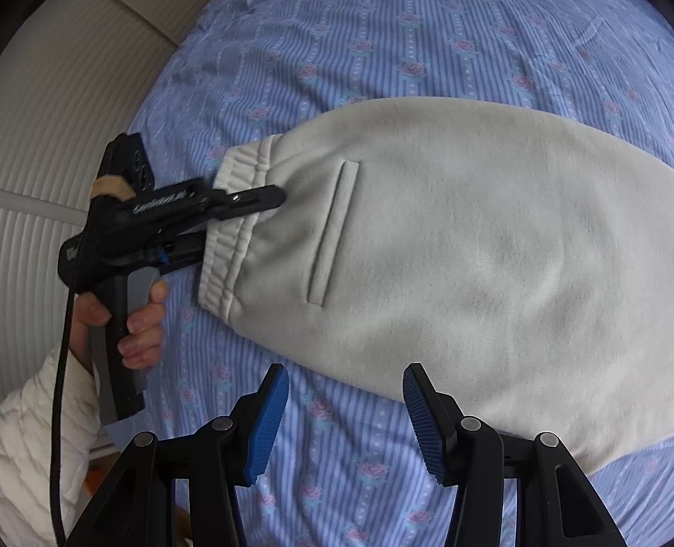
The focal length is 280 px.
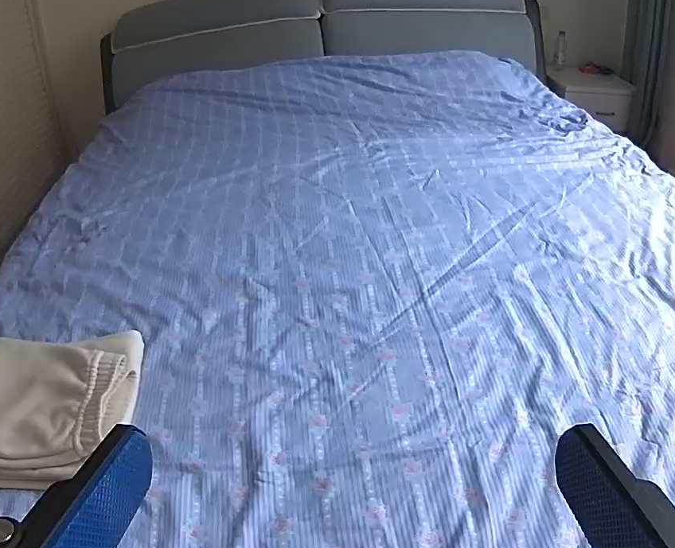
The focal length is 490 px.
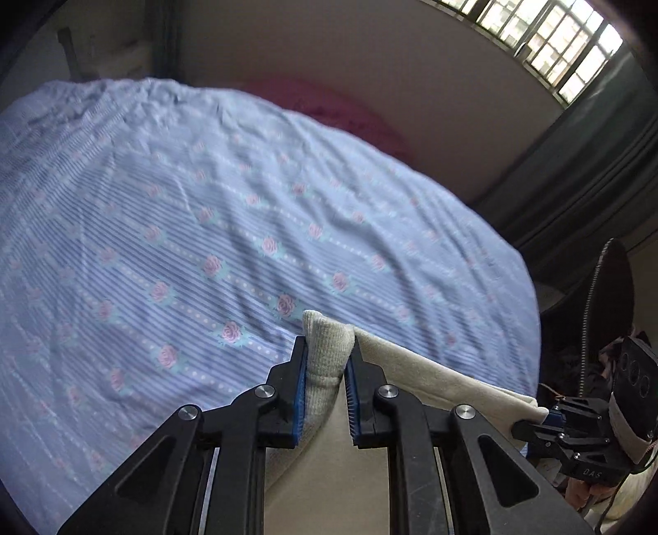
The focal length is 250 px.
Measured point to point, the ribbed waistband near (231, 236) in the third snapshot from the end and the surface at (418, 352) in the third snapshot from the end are 15.1 cm apart.
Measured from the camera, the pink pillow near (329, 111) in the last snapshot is 93.1 cm away.
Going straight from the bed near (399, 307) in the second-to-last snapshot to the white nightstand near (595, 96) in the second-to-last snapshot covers 190.5 cm.
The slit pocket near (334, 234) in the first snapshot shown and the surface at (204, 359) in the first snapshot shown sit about 18.2 cm from each other.
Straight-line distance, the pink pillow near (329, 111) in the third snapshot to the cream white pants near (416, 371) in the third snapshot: 108.8 cm.
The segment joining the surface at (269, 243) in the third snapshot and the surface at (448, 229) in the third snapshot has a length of 29.1 cm.
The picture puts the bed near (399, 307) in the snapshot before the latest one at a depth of 73.9 cm.
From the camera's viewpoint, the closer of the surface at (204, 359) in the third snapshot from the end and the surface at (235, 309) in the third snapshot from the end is the surface at (235, 309) in the third snapshot from the end.
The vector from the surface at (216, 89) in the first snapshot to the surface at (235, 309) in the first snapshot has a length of 29.3 cm.
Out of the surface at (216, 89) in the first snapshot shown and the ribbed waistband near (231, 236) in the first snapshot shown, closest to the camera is the ribbed waistband near (231, 236) in the first snapshot shown.
